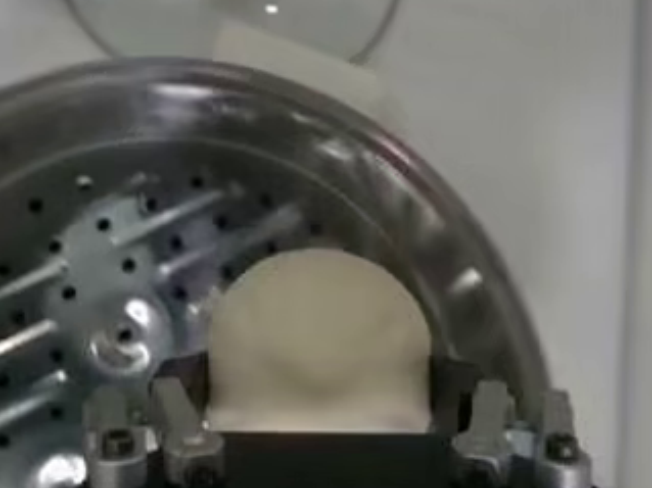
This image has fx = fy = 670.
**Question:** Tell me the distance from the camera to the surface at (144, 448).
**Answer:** 14.8 centimetres, roughly.

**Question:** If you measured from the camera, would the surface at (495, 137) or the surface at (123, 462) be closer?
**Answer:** Should be the surface at (123, 462).

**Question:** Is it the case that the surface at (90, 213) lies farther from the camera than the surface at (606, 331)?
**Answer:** no

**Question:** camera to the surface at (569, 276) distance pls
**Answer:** The depth is 52.6 centimetres.

